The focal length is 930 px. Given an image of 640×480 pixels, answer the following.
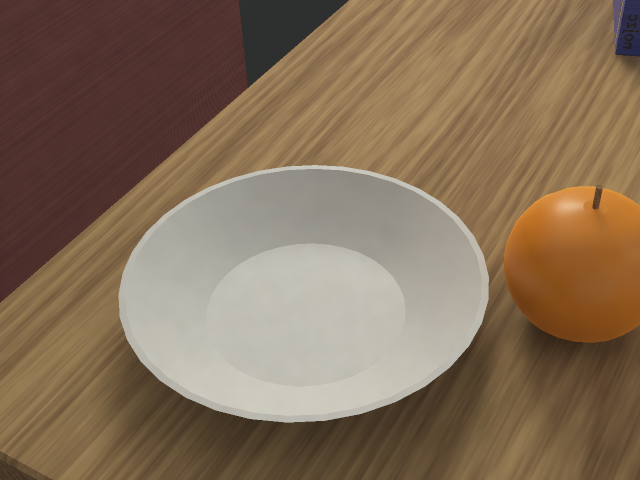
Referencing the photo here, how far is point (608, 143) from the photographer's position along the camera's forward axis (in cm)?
49.4

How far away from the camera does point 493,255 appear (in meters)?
0.431

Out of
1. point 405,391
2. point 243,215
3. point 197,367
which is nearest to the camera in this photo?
point 405,391

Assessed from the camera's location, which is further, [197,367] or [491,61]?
[491,61]

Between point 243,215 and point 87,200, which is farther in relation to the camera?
point 87,200

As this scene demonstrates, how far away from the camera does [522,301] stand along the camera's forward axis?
1.219ft

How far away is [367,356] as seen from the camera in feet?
1.254

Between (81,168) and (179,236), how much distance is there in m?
0.595

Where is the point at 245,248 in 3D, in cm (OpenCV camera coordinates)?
(-3.5, 0.4, 43.2)

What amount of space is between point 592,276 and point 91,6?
701 mm

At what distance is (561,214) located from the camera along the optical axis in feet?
1.188

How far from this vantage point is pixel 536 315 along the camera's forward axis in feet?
1.212

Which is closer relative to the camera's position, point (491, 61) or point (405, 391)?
point (405, 391)

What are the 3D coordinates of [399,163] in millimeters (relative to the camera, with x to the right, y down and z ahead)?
(42, -40, 488)

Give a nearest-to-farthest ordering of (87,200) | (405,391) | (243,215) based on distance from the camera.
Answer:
(405,391) → (243,215) → (87,200)

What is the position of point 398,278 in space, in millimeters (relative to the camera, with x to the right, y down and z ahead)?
(35, 17, 415)

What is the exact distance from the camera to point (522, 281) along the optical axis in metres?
0.367

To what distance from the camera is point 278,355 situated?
385 millimetres

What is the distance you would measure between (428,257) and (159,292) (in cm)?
11.8

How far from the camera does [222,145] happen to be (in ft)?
1.662

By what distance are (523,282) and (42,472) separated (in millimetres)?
198

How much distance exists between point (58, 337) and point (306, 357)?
109 millimetres

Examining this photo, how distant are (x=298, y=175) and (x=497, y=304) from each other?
0.369 feet
